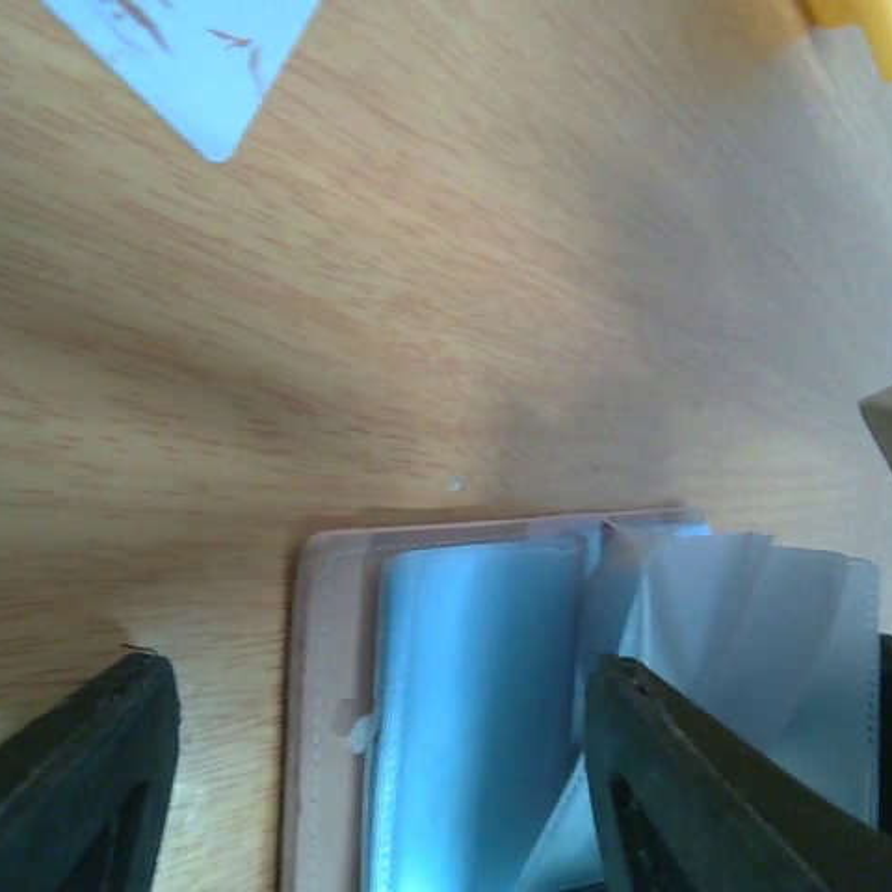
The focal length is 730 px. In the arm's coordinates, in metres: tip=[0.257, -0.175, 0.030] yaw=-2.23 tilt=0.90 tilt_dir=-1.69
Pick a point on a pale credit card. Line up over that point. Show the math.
Pale credit card: at (201, 60)
Where the gripper would land: (268, 656)
Offset right in the image: about -0.013 m
Offset up in the image: about 0.085 m
Image right, in the arm's axes = (cos(yaw), sin(yaw)) = (cos(-2.23), sin(-2.23)) = (-0.612, -0.790)
Image up, in the arm's axes = (-sin(yaw), cos(yaw)) = (0.790, -0.612)
Move = offset right * image right + offset up * image up = -0.013 * (-0.612, -0.790) + 0.085 * (0.790, -0.612) = (0.075, -0.042) m
Goal = tip + move = (0.257, -0.175) + (0.075, -0.042) = (0.332, -0.217) m
Length of the move = sqrt(0.075^2 + (-0.042)^2) = 0.086 m
Lined up before moving (within 0.02 m)? 0.086 >= 0.02, so no
